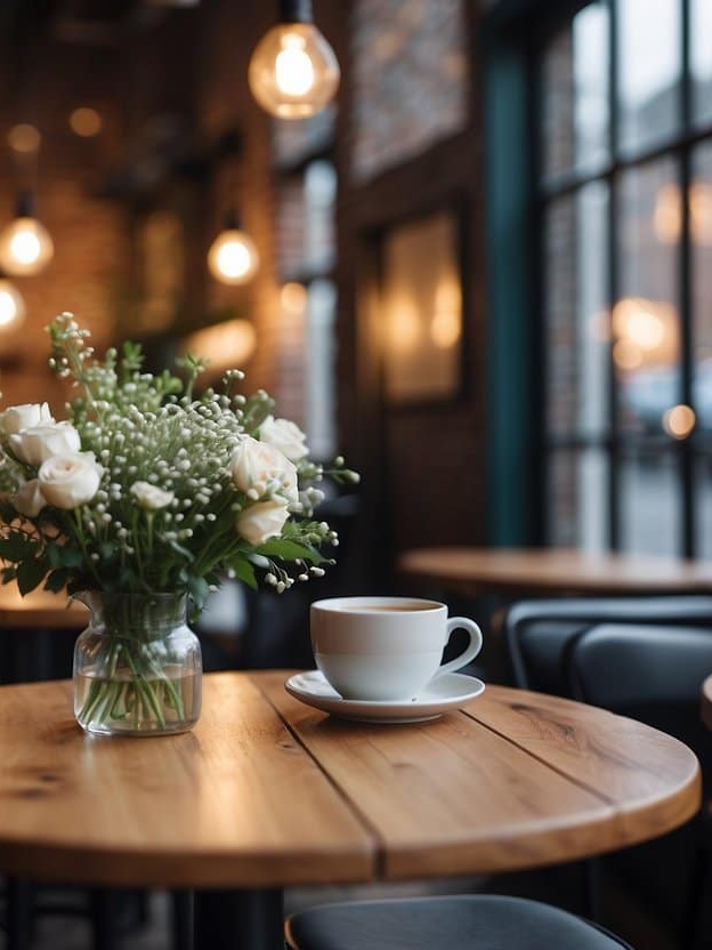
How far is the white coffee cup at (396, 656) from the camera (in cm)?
127.7
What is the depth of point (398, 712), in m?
1.295
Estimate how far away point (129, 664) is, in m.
1.267
